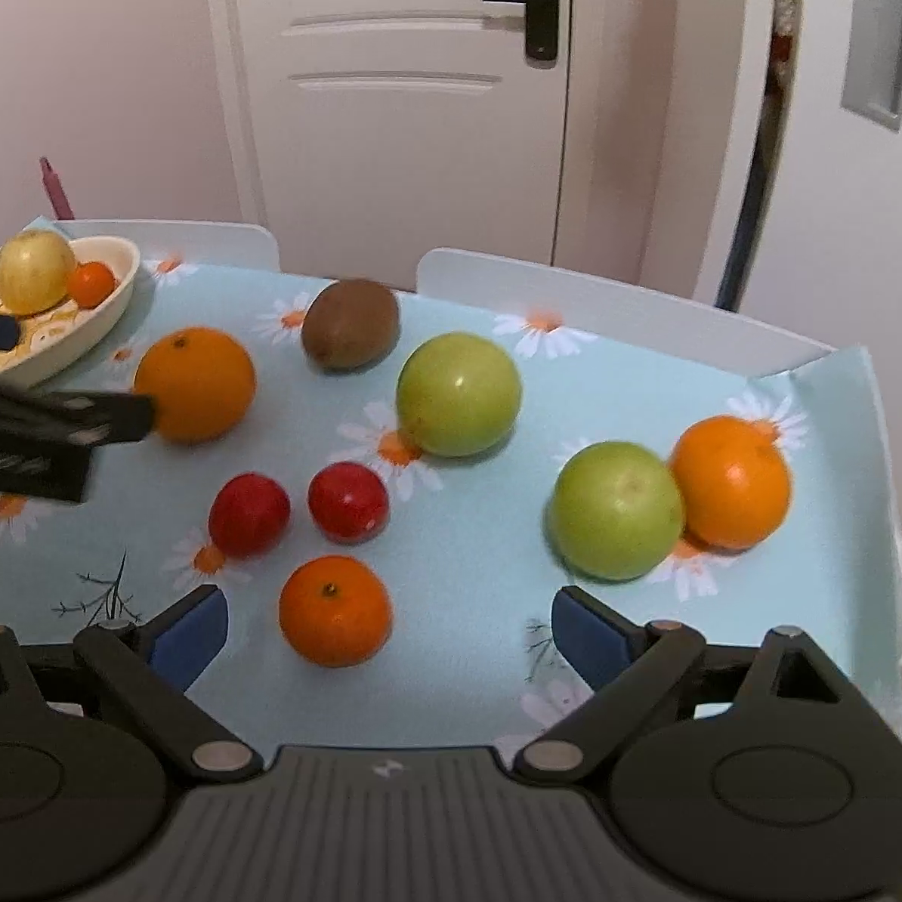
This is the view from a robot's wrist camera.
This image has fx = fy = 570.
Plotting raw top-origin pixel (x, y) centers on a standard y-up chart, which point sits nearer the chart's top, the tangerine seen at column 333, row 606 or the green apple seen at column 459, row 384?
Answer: The tangerine.
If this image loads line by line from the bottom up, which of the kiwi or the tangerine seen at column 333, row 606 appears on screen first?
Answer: The tangerine.
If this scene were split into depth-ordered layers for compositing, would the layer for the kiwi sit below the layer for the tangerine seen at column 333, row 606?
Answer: Yes.
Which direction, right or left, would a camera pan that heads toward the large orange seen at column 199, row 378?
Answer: Left.
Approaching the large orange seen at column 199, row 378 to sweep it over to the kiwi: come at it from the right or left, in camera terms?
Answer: Left.
